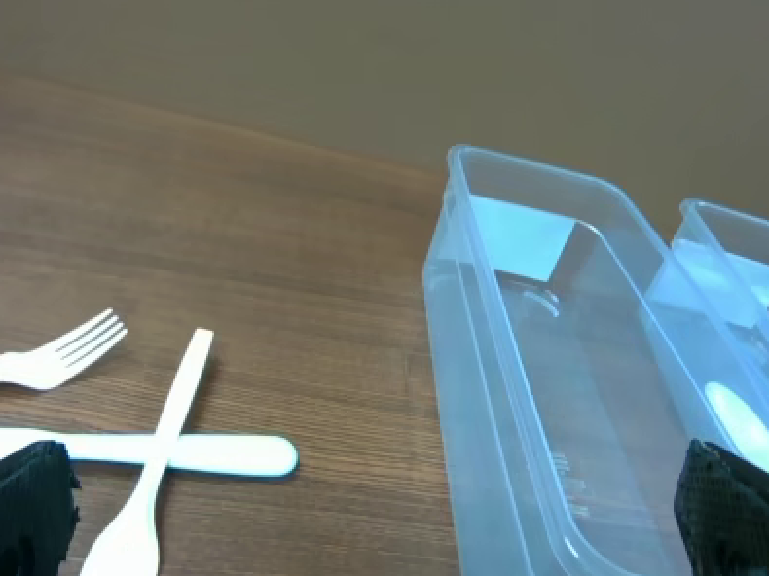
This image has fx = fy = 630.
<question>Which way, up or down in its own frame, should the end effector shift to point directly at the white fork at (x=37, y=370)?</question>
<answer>down</answer>
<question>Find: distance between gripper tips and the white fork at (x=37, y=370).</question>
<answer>26.2 cm</answer>
